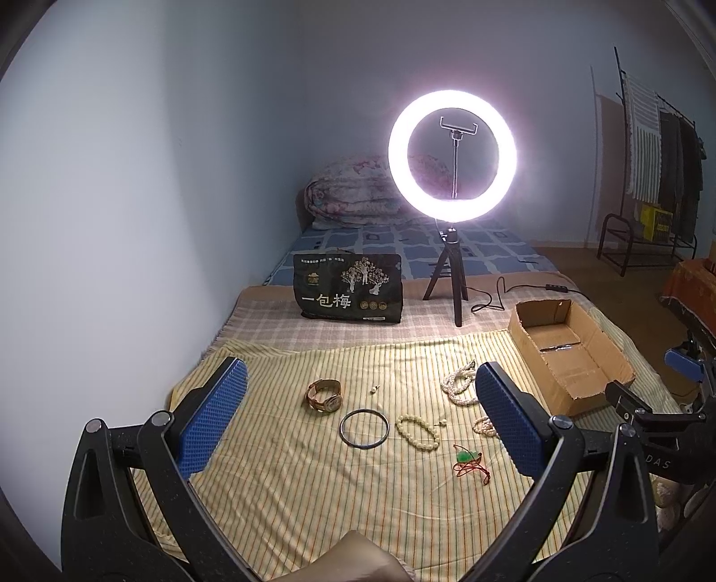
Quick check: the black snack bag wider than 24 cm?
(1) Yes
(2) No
2
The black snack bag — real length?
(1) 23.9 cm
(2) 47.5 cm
1
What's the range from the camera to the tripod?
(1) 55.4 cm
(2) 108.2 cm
1
